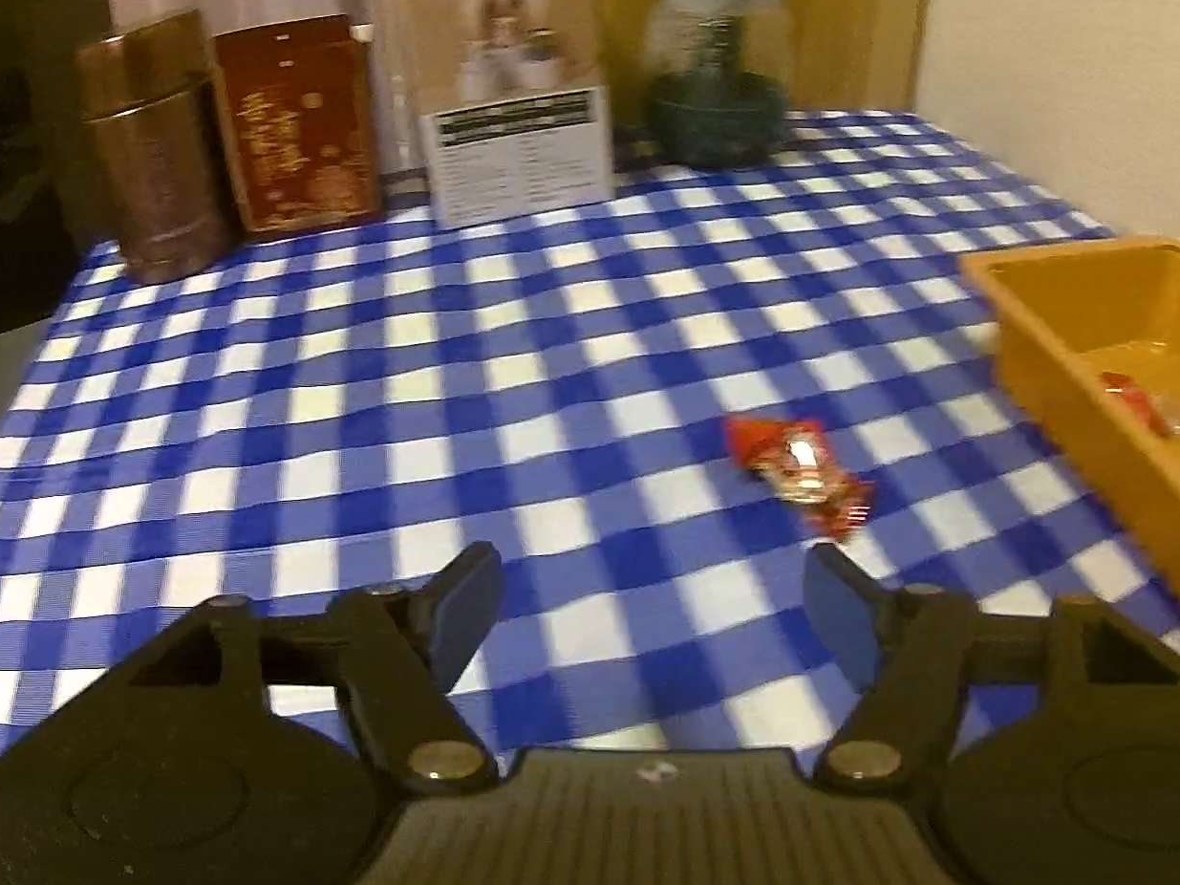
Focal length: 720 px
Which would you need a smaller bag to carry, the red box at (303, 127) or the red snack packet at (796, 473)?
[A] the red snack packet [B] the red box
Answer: A
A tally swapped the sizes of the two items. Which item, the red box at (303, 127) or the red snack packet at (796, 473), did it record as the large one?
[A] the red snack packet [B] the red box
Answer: A
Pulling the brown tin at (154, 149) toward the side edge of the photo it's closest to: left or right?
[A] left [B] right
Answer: A
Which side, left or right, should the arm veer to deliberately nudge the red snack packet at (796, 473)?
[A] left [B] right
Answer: B
